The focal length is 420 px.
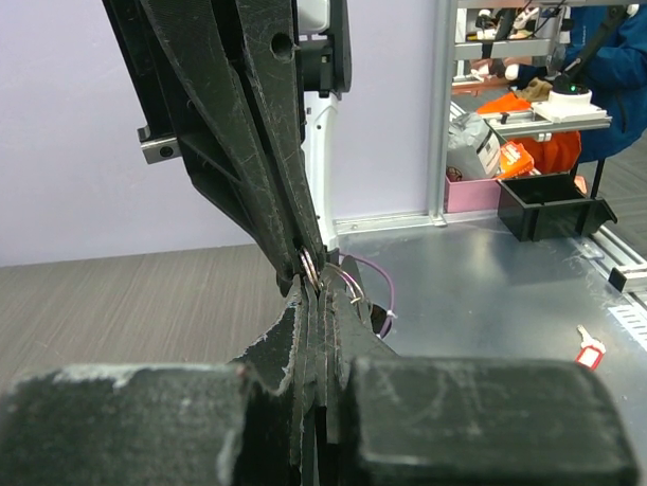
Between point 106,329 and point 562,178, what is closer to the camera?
point 106,329

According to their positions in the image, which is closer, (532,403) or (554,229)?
(532,403)

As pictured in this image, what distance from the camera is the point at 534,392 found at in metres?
0.033

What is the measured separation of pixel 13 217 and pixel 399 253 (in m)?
0.761

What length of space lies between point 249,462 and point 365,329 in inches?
2.56

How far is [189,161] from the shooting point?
181mm

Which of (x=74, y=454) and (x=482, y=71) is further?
(x=482, y=71)

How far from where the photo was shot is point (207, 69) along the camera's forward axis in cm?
13.7

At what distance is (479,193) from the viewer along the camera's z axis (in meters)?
0.827

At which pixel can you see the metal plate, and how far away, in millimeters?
(486, 276), 681 millimeters

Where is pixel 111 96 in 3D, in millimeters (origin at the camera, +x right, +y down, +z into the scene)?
(-363, -251, 713)

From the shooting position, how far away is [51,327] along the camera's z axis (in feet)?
2.207

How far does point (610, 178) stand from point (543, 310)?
258.4 cm

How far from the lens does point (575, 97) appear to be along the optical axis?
45.83 inches

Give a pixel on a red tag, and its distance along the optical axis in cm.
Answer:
(589, 351), 52.5 cm

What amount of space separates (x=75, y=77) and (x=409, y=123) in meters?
0.581

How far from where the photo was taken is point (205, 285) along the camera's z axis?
28.81 inches

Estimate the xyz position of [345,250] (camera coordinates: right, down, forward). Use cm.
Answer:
(4.2, 1.4, 78.2)

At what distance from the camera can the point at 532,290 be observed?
64.3 centimetres
